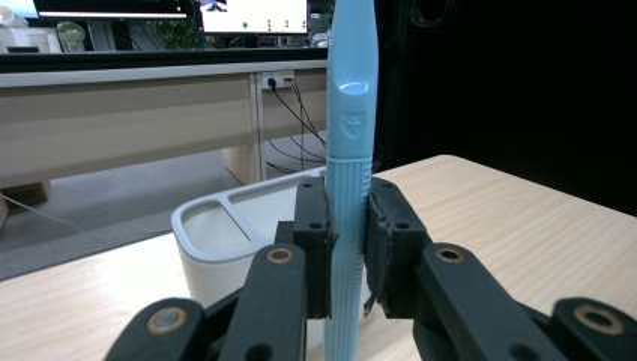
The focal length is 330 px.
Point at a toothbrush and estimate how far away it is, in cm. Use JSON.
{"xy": [352, 56], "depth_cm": 6.8}
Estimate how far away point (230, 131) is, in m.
1.64
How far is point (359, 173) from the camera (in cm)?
7.8
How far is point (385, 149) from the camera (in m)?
1.52
